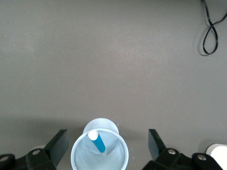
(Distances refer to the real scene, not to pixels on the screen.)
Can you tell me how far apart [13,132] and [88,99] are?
0.17 metres

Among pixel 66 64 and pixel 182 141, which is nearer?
pixel 66 64

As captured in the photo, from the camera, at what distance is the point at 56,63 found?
299 mm

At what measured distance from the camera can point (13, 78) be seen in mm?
290

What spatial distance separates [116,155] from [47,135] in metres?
0.16

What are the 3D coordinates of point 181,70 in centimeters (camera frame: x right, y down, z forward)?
(16.1, -3.6, 32.8)

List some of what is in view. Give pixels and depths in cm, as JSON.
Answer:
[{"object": "blue marker", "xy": [97, 141], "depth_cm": 21.3}]

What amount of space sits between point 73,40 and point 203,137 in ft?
1.26

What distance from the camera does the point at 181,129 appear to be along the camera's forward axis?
32.7 centimetres

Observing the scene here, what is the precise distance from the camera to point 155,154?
121mm

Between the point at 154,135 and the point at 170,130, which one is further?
the point at 170,130

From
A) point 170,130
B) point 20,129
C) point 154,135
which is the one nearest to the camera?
point 154,135

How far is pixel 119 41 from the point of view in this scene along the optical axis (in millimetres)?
313

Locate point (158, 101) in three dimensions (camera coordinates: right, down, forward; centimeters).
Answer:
(10.2, 3.7, 32.2)

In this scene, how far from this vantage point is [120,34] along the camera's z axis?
31.4 centimetres

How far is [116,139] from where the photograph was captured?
302 millimetres

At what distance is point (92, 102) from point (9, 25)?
24.2 cm

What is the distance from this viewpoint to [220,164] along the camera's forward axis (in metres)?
0.32
